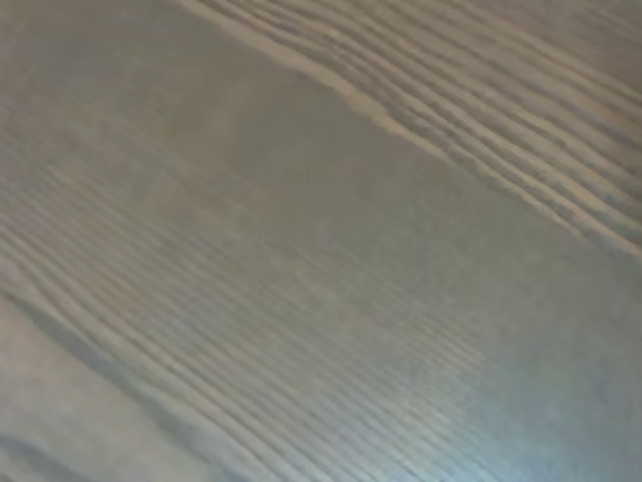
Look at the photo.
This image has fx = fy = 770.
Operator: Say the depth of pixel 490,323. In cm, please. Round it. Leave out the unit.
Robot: 37
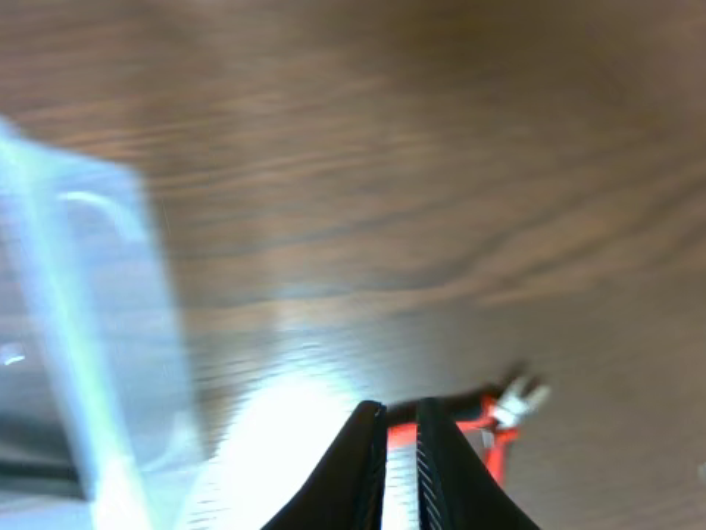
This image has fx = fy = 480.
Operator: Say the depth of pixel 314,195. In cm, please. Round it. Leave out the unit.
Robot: 24
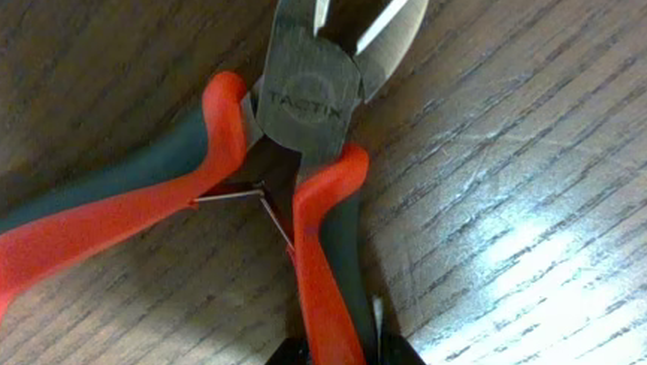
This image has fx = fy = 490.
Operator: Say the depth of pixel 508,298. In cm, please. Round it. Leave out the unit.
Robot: 9
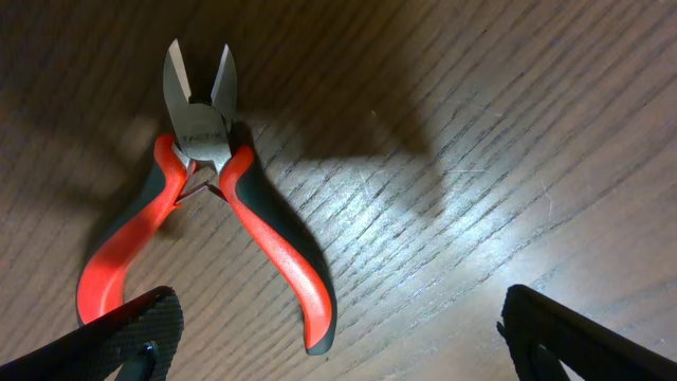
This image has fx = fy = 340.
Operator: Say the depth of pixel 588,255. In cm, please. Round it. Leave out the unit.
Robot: 13
